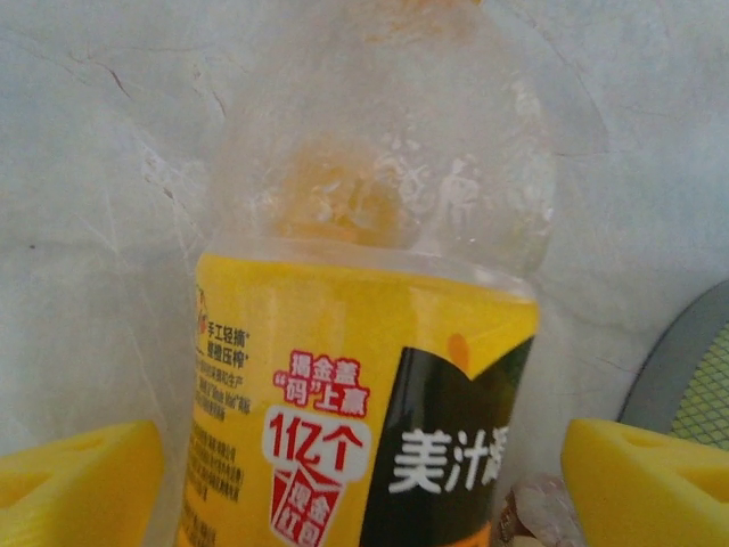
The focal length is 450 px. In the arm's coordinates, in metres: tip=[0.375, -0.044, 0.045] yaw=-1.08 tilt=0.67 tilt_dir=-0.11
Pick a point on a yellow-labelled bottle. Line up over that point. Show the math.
Yellow-labelled bottle: pixel (365, 343)
Going straight down, the gripper lands at: (361, 444)
Error right in the image ≈ -0.015 m
Error up in the image ≈ 0.024 m
Image right, in the arm's axes = (cos(yaw), sin(yaw)) = (cos(-1.08), sin(-1.08)) = (0.471, -0.882)
Image up, in the arm's axes = (-sin(yaw), cos(yaw)) = (0.882, 0.471)
Move = error right * image right + error up * image up = -0.015 * (0.471, -0.882) + 0.024 * (0.882, 0.471) = (0.014, 0.025) m
Target = tip + move = (0.375, -0.044) + (0.014, 0.025) = (0.389, -0.019) m
Distance to move = sqrt(0.014^2 + 0.025^2) = 0.029 m
Lined up before the move (within 0.02 m)? 0.029 >= 0.02, so no
